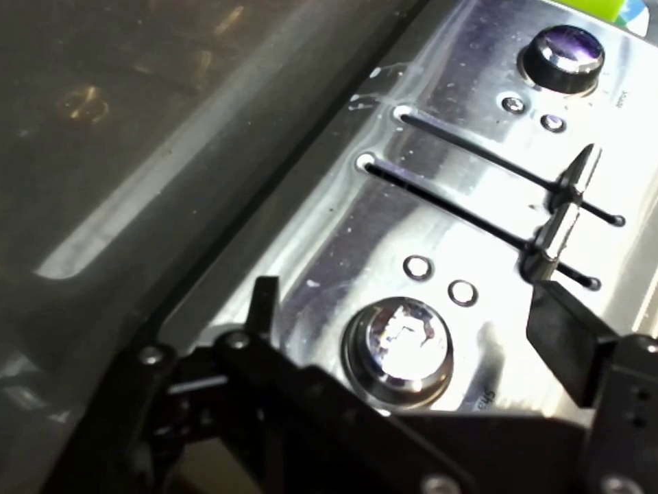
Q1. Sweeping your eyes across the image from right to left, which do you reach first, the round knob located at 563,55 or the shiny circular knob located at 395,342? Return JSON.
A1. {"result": "the round knob"}

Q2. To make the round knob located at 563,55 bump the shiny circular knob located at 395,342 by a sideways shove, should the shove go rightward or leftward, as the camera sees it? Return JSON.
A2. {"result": "leftward"}

